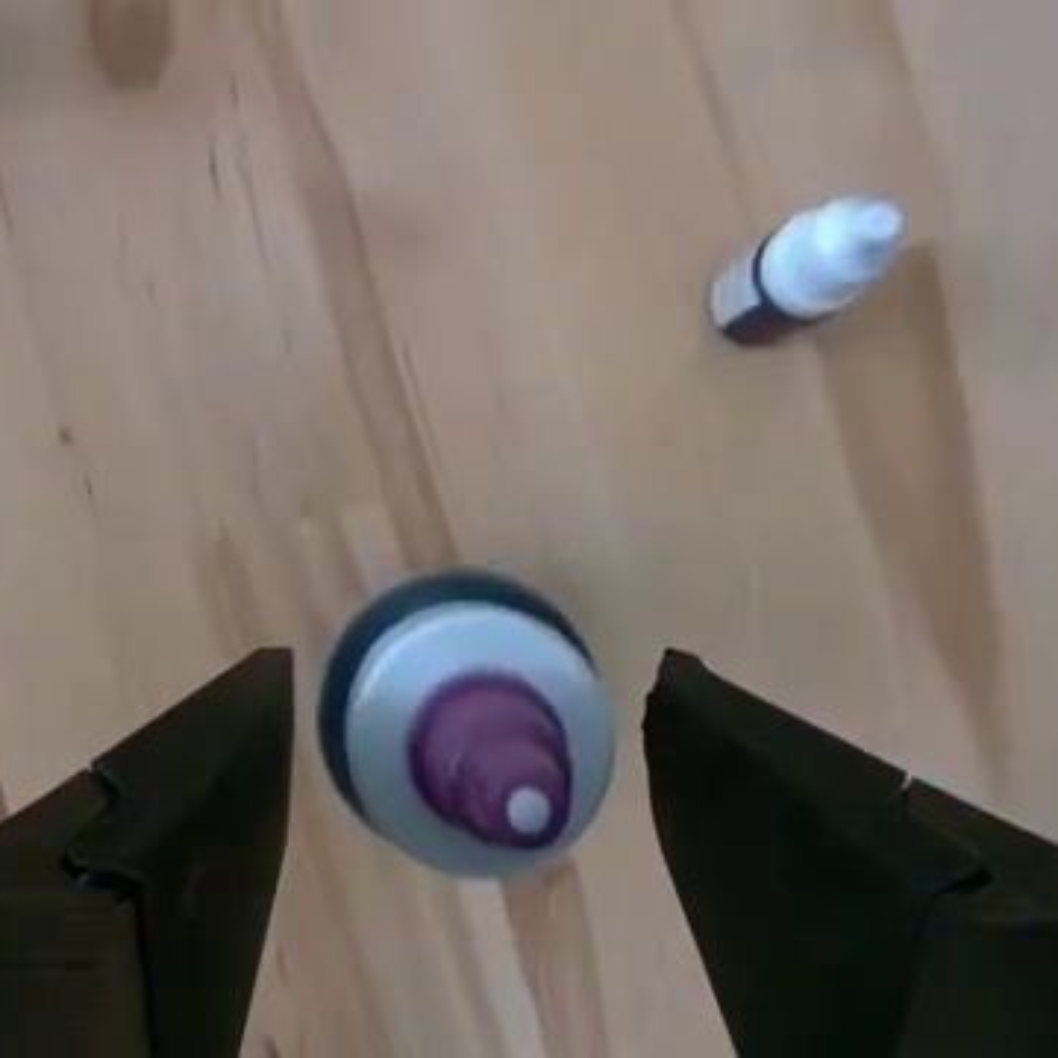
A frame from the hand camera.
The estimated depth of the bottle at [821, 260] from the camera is 6 in.
